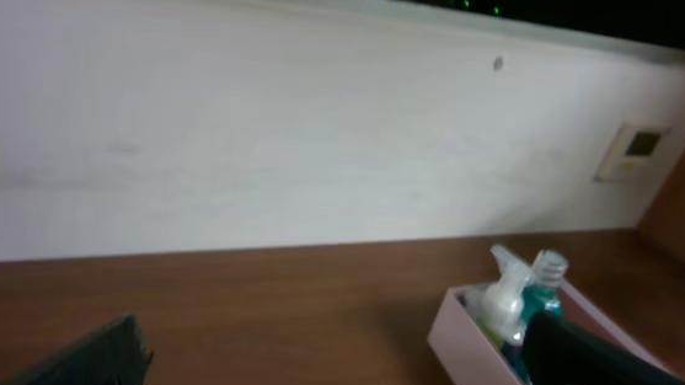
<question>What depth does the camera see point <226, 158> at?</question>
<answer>0.555 meters.</answer>
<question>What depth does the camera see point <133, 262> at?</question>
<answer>0.573 meters.</answer>
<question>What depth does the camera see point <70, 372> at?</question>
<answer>0.069 meters.</answer>
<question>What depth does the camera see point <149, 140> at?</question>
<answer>0.511 meters.</answer>
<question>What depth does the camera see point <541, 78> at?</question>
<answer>0.644 meters.</answer>
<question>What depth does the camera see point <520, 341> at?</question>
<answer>0.435 meters.</answer>
